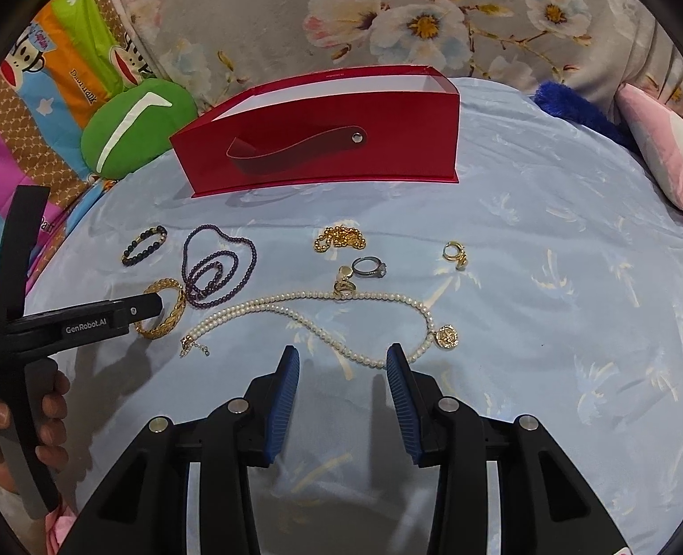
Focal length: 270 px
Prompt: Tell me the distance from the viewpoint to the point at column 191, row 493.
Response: 3.9 inches

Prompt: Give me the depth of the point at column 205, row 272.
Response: 8.5 inches

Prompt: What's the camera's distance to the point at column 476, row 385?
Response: 4.9 inches

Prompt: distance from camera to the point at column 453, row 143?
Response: 8.7 inches

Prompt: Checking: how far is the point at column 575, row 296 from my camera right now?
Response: 5.7 inches

